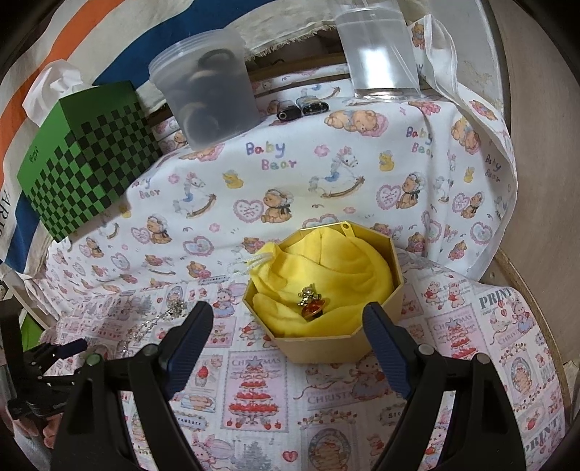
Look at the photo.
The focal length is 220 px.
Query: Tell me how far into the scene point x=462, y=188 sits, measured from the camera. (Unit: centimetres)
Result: around 17.7 centimetres
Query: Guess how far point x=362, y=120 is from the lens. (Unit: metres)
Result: around 0.145 metres
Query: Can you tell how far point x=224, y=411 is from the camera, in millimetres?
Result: around 136 millimetres
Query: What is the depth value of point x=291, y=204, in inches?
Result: around 7.9 inches
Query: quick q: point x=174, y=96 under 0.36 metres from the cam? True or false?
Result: true
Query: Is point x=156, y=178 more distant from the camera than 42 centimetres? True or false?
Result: false
